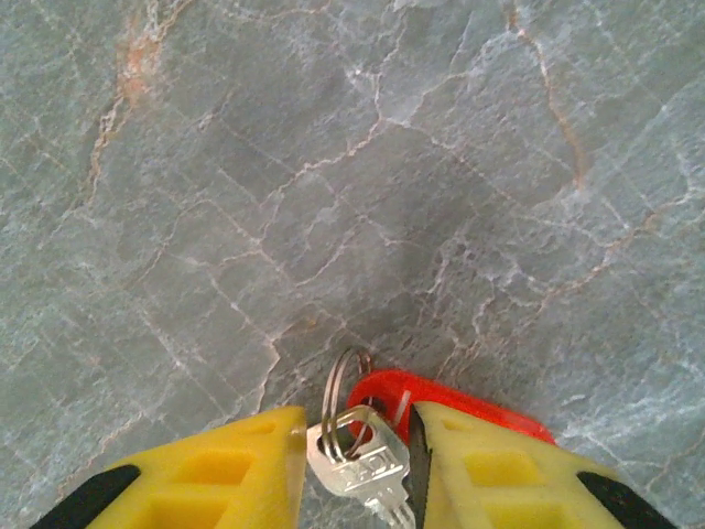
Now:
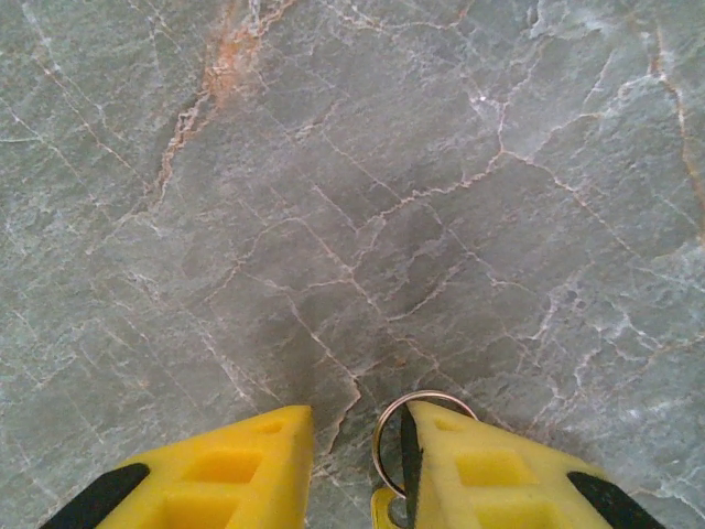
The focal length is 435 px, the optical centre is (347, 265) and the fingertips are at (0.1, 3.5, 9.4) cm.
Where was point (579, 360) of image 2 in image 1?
[476, 310]
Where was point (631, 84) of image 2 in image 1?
[492, 42]
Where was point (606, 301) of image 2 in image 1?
[494, 251]
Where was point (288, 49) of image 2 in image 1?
[184, 49]
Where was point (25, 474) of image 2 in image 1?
[8, 447]
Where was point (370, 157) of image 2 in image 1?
[264, 137]
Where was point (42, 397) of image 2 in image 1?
[15, 378]
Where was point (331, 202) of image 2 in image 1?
[235, 182]
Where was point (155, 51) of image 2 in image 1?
[75, 64]
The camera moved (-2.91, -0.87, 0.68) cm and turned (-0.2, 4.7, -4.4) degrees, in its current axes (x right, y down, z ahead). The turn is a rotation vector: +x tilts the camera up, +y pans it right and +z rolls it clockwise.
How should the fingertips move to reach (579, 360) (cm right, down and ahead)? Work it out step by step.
Match in image 1: (476, 310)
Lens distortion: small
With the camera's turn undone = (476, 310) rotated by (0.2, -4.7, 4.4) degrees = (434, 316)
Parallax in x = 434 - 579 = -145 px
Pixels from centre = 434 - 347 = 87 px
Depth = (focal length × move right - pixels from centre × move ahead) / parallax = (435 × (-2.91) - 87 × 0.68) / (-145) = (-1265.85 - 59.16) / (-145) = -1325.01 / (-145) = 9.1 cm
Right of the camera = (x - centre x) × depth / focal length = (579 - 347) × 9.1 / 435 = 4.9 cm
Down from the camera = (y - centre y) × depth / focal length = (360 - 265) × 9.1 / 435 = 2.0 cm
From the fingertips = (right, down, depth) - fingertips = (4.9, 2.0, 9.1) - (0.1, 3.5, 9.4) = (4.8, -1.5, -0.3) cm
Between the fingers? maybe
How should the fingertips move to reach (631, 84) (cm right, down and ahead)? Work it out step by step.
Match in image 1: (492, 42)
Lens distortion: small
With the camera's turn undone = (492, 42) rotated by (0.2, -4.7, 4.4) degrees = (470, 56)
Parallax in x = 470 - 631 = -161 px
Pixels from centre = 470 - 347 = 123 px
Depth = (focal length × move right - pixels from centre × move ahead) / parallax = (435 × (-2.91) - 123 × 0.68) / (-161) = (-1265.85 - 83.64) / (-161) = -1349.49 / (-161) = 8.4 cm
Right of the camera = (x - centre x) × depth / focal length = (631 - 347) × 8.4 / 435 = 5.5 cm
Down from the camera = (y - centre y) × depth / focal length = (84 - 265) × 8.4 / 435 = -3.5 cm
From the fingertips = (right, down, depth) - fingertips = (5.5, -3.5, 8.4) - (0.1, 3.5, 9.4) = (5.4, -7.0, -1.0) cm
Between the fingers? no
